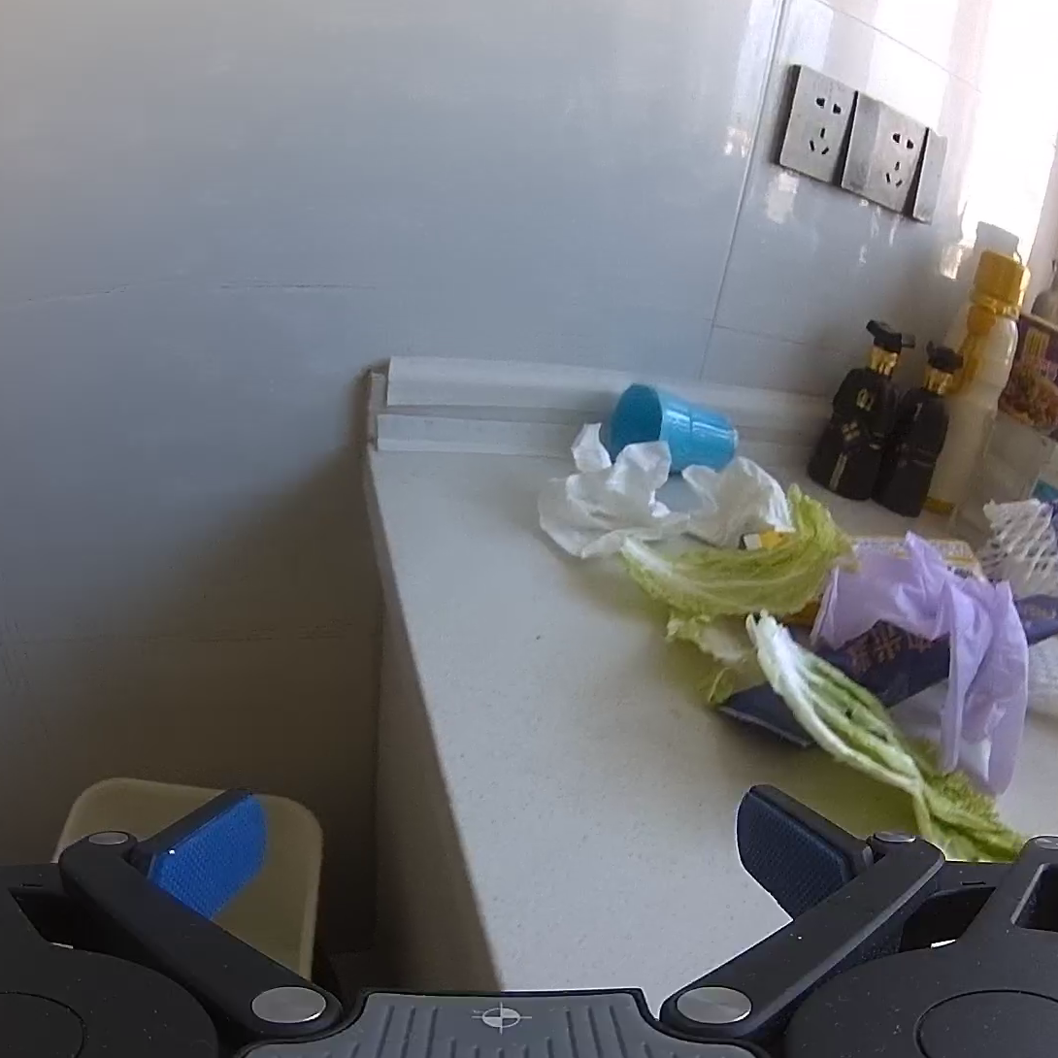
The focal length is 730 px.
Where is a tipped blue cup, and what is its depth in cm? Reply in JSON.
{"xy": [664, 424], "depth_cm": 46.0}
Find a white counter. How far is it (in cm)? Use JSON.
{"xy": [597, 776], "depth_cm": 27.0}
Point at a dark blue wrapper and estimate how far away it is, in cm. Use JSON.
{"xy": [890, 670], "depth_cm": 29.7}
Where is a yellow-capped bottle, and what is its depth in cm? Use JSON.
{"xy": [976, 385], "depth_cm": 49.0}
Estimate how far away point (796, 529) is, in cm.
37.0
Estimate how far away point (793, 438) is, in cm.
56.4
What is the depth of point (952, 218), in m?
0.474
